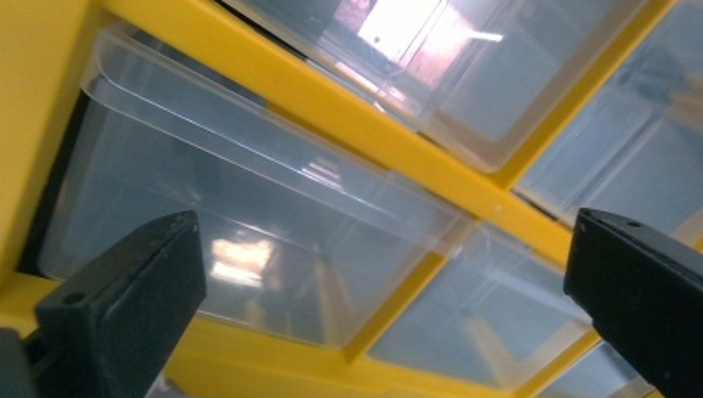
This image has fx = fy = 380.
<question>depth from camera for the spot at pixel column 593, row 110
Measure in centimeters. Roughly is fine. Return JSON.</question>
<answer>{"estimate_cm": 13}</answer>
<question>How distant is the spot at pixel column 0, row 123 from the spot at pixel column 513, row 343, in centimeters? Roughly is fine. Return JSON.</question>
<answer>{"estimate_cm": 22}</answer>
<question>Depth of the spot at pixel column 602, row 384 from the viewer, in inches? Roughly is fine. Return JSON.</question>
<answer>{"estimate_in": 10}</answer>
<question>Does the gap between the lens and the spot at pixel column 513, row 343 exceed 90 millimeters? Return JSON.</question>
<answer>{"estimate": true}</answer>
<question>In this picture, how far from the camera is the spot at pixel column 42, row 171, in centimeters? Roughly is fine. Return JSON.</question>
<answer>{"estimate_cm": 9}</answer>
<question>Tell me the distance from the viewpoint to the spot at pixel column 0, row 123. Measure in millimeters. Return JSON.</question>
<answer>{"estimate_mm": 76}</answer>
